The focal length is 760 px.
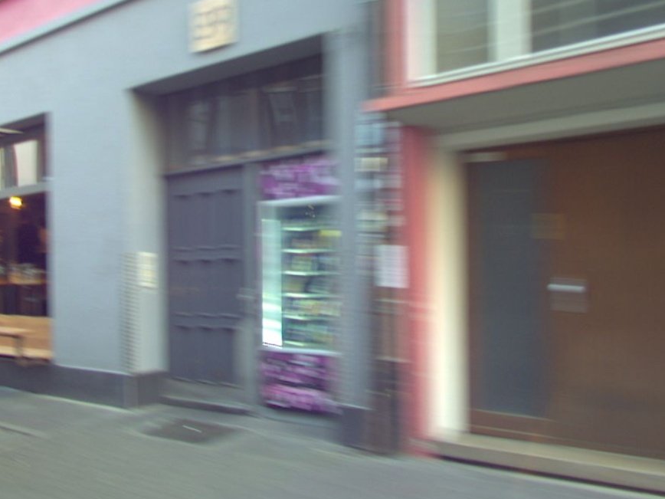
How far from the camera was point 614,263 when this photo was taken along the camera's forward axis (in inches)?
204

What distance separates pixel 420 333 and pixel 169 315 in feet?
10.5

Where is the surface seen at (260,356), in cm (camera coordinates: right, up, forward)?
(-67, -96, 701)

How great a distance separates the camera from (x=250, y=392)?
715 centimetres

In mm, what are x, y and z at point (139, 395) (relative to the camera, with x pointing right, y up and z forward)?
(-1924, -1428, 7416)

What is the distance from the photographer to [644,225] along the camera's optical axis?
5075 millimetres

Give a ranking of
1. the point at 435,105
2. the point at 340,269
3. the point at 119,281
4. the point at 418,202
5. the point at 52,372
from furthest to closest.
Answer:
1. the point at 52,372
2. the point at 119,281
3. the point at 340,269
4. the point at 418,202
5. the point at 435,105

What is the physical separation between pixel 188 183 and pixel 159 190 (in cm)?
34

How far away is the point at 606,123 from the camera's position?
5.09m

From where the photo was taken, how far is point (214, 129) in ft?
28.7

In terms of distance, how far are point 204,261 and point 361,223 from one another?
2.24 meters

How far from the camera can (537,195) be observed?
5.55 m

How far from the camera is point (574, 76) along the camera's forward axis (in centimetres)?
462

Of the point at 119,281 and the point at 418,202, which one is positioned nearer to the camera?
the point at 418,202

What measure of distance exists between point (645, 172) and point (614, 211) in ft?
0.93

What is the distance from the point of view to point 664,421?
4.97 metres

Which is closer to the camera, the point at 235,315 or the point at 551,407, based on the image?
the point at 551,407

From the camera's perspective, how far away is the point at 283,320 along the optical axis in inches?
278

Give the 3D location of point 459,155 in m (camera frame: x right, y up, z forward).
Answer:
(0.88, 0.65, 5.77)

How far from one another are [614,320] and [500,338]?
0.75 m

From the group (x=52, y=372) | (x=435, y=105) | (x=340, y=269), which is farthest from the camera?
(x=52, y=372)

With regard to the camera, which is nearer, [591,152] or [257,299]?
[591,152]

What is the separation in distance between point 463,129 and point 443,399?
182 cm
